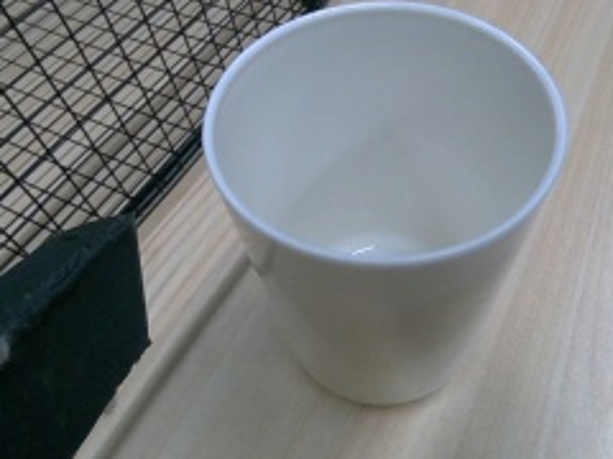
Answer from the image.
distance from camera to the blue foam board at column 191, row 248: Not in frame
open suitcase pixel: Not found
